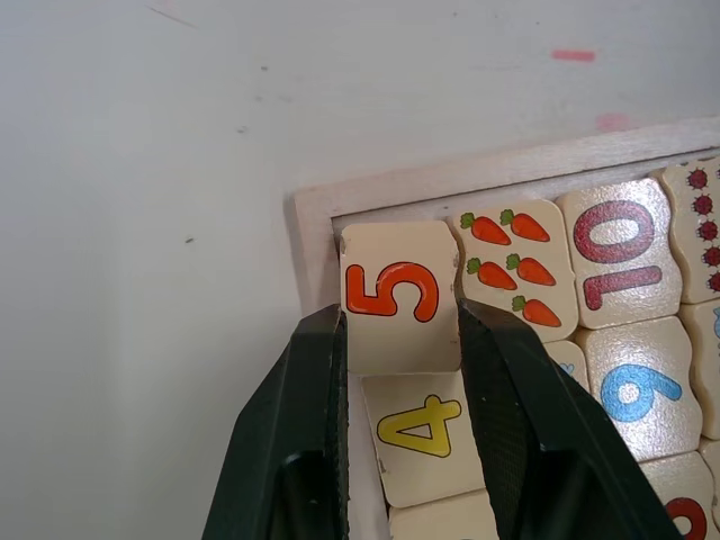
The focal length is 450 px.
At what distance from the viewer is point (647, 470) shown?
0.111 meters

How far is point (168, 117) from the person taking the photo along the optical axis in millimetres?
111

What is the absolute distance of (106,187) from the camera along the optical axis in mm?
111

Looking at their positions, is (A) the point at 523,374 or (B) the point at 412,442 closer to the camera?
(A) the point at 523,374

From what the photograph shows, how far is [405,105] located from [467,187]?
0.026 metres

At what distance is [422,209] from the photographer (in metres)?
0.113

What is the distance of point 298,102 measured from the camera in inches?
4.42

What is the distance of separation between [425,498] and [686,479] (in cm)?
6.8

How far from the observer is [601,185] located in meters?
0.114

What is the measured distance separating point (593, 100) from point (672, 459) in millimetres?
95

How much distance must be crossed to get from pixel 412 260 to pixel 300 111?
0.048m

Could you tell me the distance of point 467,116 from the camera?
114mm

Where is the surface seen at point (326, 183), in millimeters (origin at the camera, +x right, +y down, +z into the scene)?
(-9, -22, 112)

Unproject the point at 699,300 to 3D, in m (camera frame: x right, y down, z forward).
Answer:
(0.086, 0.008, 0.111)

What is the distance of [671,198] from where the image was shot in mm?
110

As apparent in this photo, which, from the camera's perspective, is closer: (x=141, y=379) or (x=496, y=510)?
(x=496, y=510)
